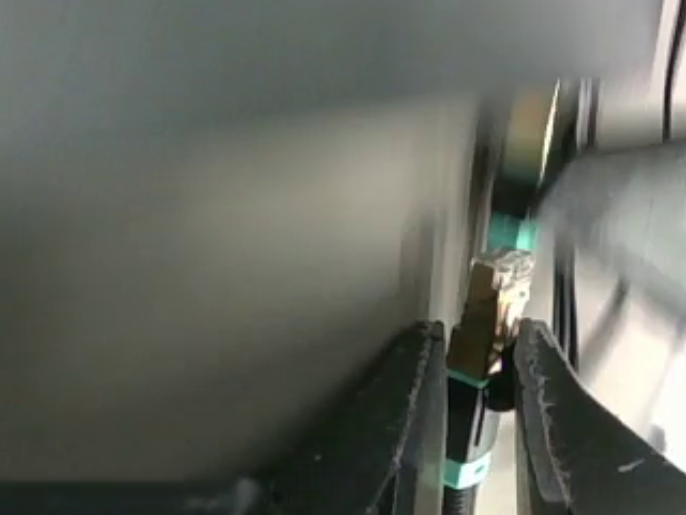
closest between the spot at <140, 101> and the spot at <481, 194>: spot at <140, 101>
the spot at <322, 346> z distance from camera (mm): 118
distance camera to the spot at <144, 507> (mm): 36
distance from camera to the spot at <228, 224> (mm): 92
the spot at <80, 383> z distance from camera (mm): 79
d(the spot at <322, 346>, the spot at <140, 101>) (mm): 51
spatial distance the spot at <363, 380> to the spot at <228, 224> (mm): 49
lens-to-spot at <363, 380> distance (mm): 132
